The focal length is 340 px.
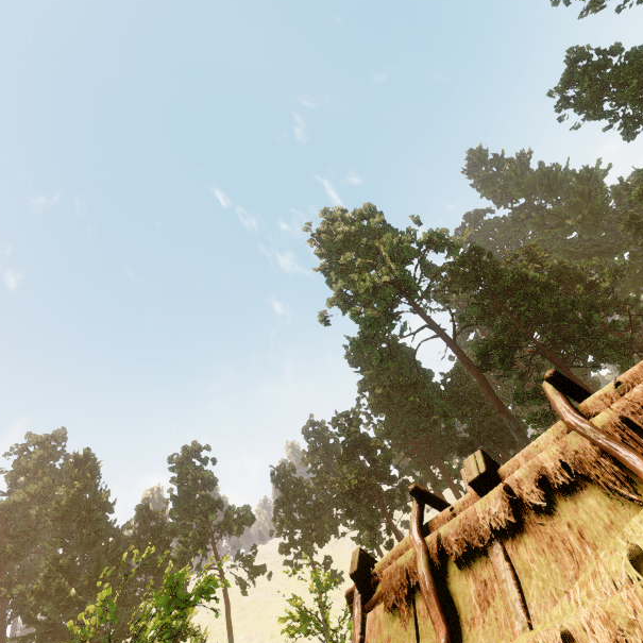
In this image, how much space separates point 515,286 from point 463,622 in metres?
35.6

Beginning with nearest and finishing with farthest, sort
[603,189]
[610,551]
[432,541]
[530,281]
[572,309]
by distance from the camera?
[610,551] < [432,541] < [572,309] < [530,281] < [603,189]

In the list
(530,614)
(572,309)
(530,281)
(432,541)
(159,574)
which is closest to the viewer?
(530,614)

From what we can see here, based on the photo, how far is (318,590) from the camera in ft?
74.9

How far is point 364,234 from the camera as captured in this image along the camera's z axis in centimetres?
4769

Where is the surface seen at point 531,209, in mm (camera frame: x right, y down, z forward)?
(40385, -21404, 65132)

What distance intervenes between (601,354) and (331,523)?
35485 millimetres

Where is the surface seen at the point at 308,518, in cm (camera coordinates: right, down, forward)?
(-161, 2528, 4357)

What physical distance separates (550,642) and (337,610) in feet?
236

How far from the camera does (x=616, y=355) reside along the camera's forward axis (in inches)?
1107

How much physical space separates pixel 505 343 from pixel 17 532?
55978 millimetres

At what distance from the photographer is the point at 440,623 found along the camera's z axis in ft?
9.11

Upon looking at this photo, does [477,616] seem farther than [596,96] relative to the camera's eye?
No

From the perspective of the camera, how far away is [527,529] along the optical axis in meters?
2.81

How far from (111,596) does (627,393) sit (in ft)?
159

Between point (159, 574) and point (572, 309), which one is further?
point (159, 574)

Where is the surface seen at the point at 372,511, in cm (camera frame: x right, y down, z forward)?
(580, 2151, 3828)

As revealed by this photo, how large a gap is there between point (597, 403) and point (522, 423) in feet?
145

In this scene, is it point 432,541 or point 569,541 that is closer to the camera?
point 569,541

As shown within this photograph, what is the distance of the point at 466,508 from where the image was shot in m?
3.45

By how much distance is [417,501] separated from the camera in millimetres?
4013

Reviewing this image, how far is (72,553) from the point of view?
128 feet

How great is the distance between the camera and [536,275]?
3245 centimetres
